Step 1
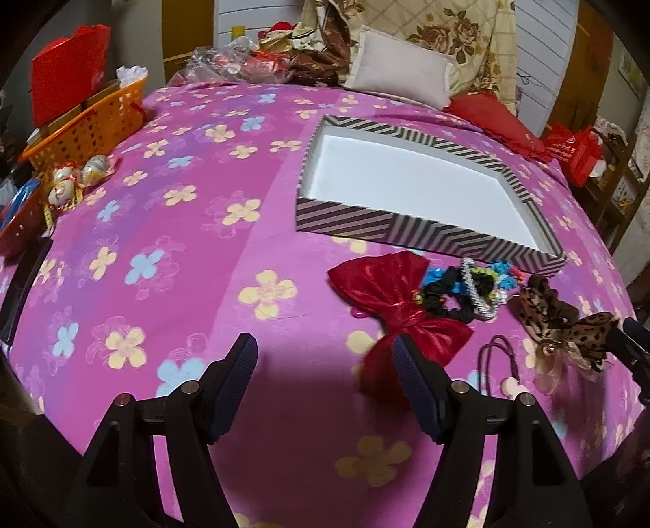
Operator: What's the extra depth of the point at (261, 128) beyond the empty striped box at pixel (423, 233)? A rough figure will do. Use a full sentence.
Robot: Relative to the empty striped box at pixel (423, 233), the point at (261, 128) is further back by 0.15 m.
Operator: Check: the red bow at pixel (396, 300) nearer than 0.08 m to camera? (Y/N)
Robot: N.
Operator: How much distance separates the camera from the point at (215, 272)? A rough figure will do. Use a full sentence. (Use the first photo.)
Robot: From the lens, the point at (215, 272) is about 0.18 m away.
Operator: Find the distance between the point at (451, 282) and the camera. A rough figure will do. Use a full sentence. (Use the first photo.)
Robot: The camera is separated from the point at (451, 282) by 0.18 m.
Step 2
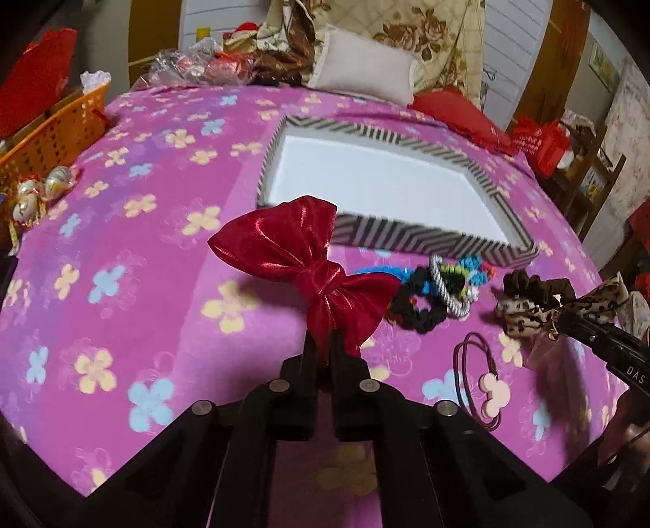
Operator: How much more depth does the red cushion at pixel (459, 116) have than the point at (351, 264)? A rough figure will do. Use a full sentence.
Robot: The depth of the red cushion at pixel (459, 116) minus the depth of the point at (351, 264) comes out to 0.41 m.
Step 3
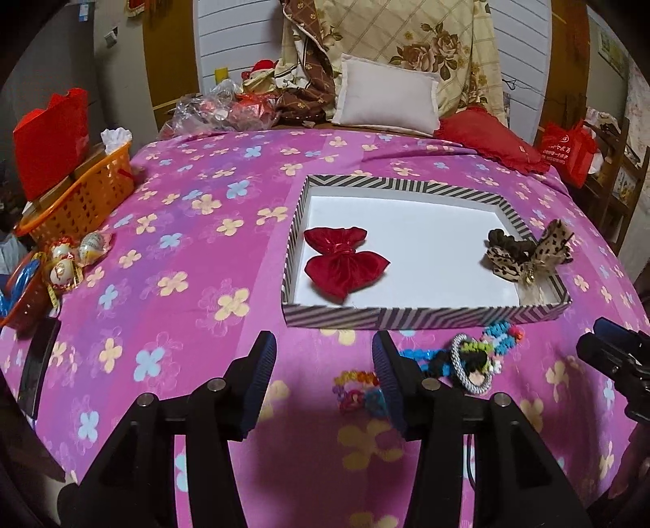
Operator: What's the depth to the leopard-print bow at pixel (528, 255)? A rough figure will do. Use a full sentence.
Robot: Measured from the camera, the leopard-print bow at pixel (528, 255) is 0.24 m away.
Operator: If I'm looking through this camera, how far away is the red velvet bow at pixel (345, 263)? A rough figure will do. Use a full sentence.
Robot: From the viewpoint of this photo, the red velvet bow at pixel (345, 263) is 0.24 m away.
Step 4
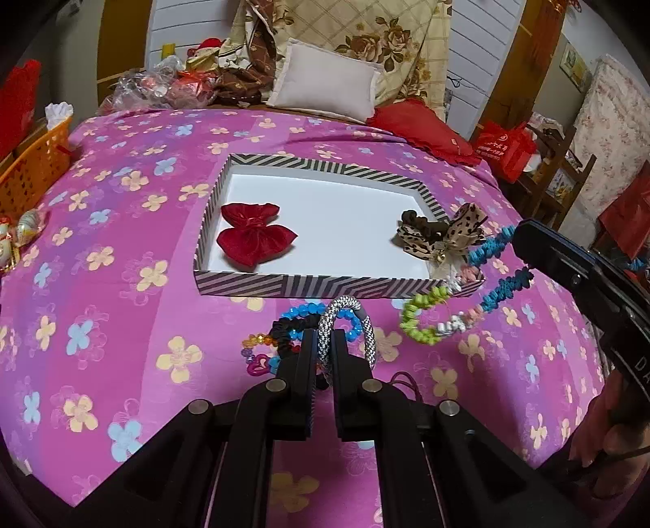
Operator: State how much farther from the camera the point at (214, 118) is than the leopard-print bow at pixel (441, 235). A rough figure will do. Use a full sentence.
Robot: Seen from the camera, the point at (214, 118) lies further off than the leopard-print bow at pixel (441, 235) by about 0.20 m.
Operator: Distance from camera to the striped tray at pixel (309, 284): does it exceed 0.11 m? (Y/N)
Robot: Y.
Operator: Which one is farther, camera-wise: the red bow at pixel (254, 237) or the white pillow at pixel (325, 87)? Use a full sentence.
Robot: As for the red bow at pixel (254, 237) and the white pillow at pixel (325, 87), the farther away is the white pillow.
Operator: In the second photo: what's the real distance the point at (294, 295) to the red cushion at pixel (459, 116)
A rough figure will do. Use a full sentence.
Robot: Measured point to point, the point at (294, 295) and the red cushion at pixel (459, 116) are 0.84 m apart.
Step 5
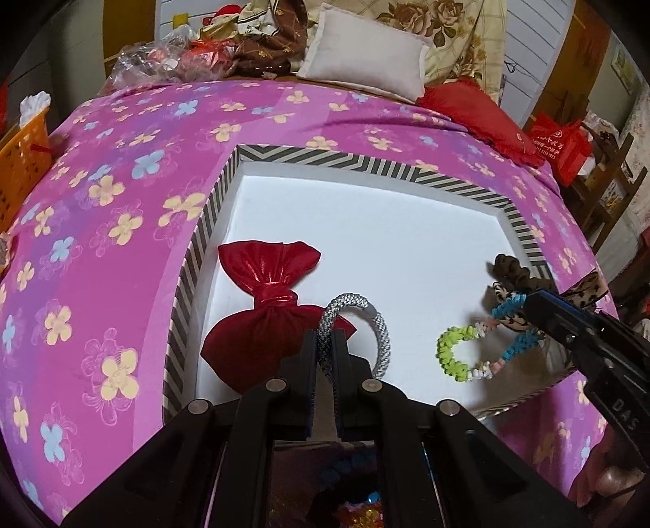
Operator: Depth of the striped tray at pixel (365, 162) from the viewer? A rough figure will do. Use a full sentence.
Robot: Seen from the camera, the striped tray at pixel (365, 162) lies at a depth of 0.22 m.
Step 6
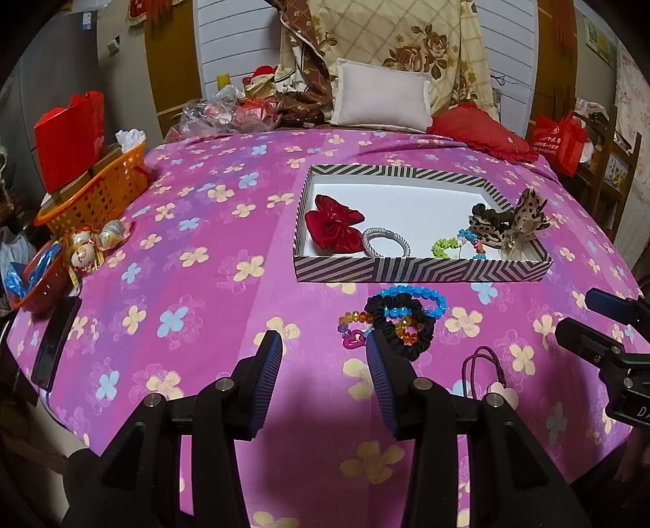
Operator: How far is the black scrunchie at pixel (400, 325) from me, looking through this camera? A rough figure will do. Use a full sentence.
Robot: The camera sees the black scrunchie at pixel (400, 325) at a depth of 0.21 m.
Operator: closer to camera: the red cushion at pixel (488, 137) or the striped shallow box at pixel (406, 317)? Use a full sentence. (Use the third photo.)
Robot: In the depth comparison of the red cushion at pixel (488, 137) and the striped shallow box at pixel (406, 317), the closer one is the striped shallow box.
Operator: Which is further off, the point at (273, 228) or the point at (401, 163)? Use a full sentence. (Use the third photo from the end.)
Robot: Of the point at (273, 228) and the point at (401, 163), the more remote from the camera is the point at (401, 163).
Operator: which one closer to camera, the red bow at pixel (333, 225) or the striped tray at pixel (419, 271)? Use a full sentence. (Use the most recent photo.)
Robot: Of the red bow at pixel (333, 225) and the striped tray at pixel (419, 271), nearest the camera position is the striped tray.
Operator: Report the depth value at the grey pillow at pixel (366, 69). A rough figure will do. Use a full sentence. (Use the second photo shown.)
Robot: From the look of it, the grey pillow at pixel (366, 69) is 0.70 m from the camera.
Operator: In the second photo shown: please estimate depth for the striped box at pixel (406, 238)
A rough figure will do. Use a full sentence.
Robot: The striped box at pixel (406, 238) lies at roughly 0.21 m from the camera.
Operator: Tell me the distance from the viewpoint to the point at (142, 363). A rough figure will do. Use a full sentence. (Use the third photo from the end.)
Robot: The distance between the lens and the point at (142, 363) is 0.16 m.
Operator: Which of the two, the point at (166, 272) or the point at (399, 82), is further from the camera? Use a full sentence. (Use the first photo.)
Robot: Of the point at (166, 272) and the point at (399, 82), the one farther from the camera is the point at (399, 82).
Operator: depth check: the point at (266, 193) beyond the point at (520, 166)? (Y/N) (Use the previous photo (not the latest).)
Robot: N.
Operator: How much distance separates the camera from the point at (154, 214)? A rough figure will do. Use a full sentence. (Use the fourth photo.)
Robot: From the lens, the point at (154, 214) is about 0.26 m away.
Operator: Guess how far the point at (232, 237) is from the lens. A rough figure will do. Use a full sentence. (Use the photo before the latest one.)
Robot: Measured from the camera, the point at (232, 237) is 0.18 m away.
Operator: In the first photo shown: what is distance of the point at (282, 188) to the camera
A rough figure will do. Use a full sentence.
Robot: The camera depth at the point at (282, 188) is 0.26 m.
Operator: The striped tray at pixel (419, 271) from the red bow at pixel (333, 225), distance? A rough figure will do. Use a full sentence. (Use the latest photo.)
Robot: The distance separating the striped tray at pixel (419, 271) and the red bow at pixel (333, 225) is roughly 0.11 m.
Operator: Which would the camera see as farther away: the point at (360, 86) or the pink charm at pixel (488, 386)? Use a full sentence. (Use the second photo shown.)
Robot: Of the point at (360, 86) and the pink charm at pixel (488, 386), the one with the larger depth is the point at (360, 86).
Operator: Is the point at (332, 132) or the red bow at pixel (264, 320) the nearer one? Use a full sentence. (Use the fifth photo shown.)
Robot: The nearer to the camera, of the point at (332, 132) and the red bow at pixel (264, 320), is the red bow at pixel (264, 320).
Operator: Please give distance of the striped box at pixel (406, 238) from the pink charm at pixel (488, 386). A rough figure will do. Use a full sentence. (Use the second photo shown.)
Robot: A straight line from the striped box at pixel (406, 238) to the pink charm at pixel (488, 386) would be 0.14 m long.
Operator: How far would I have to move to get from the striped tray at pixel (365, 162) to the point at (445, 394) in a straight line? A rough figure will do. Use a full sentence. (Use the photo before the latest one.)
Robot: The real-world distance between the striped tray at pixel (365, 162) and the point at (445, 394) is approximately 0.21 m.
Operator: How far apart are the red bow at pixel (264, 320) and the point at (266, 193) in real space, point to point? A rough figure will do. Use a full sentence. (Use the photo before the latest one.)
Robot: As the crow flies, the red bow at pixel (264, 320) to the point at (266, 193) is 0.13 m.
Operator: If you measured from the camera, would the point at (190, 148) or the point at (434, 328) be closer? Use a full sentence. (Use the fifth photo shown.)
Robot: Looking at the point at (190, 148) and the point at (434, 328), the camera sits closer to the point at (434, 328).
